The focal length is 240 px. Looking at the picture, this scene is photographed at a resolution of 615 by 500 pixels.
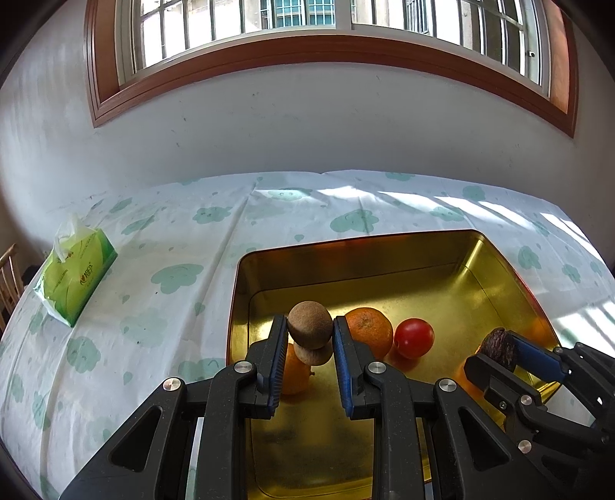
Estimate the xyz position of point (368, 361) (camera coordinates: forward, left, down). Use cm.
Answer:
(8.5, -2.3, 4.0)

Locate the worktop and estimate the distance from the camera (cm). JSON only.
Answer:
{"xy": [162, 239], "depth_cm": 28.8}

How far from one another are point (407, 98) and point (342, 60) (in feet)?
0.535

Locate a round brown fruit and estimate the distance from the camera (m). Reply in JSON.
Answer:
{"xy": [309, 326], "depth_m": 0.108}

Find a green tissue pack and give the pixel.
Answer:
(75,279)

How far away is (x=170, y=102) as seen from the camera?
16.50 inches

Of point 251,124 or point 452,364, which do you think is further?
point 251,124

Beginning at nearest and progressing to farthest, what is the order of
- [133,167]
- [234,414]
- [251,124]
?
[234,414]
[251,124]
[133,167]

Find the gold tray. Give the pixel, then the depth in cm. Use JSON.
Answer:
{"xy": [496, 265], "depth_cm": 17.4}

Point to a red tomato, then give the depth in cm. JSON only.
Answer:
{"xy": [414, 337], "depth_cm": 14.9}

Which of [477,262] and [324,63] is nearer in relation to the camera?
[477,262]

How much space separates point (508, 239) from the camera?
0.263 meters

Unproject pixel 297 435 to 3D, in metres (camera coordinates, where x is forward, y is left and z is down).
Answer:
(0.124, 0.008, 0.114)

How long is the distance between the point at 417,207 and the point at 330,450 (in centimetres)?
32.2

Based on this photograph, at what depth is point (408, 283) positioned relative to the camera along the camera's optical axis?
0.215m

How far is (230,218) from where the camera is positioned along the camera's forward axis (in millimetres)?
311

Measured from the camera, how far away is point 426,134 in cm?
44.7

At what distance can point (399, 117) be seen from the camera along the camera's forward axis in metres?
0.432

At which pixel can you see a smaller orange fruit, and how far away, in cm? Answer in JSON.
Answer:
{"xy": [295, 375], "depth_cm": 13.5}

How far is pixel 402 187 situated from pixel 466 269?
19.6 cm

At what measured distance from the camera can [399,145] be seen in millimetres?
476

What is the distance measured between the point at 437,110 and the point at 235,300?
1.845ft

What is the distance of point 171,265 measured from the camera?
248mm
